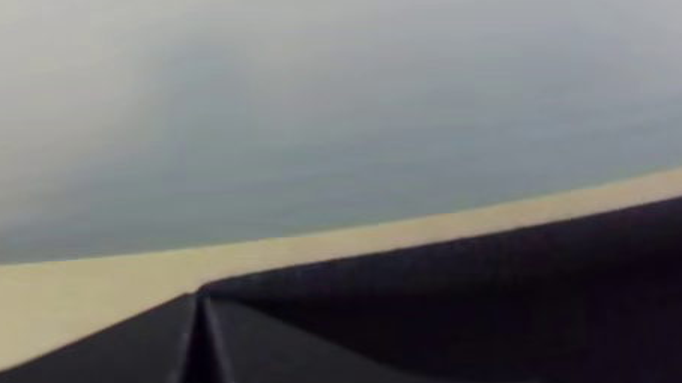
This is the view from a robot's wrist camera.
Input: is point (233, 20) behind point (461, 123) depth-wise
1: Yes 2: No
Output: 2
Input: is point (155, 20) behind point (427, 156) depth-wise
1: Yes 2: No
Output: 2
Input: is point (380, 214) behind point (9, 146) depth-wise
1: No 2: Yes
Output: 2
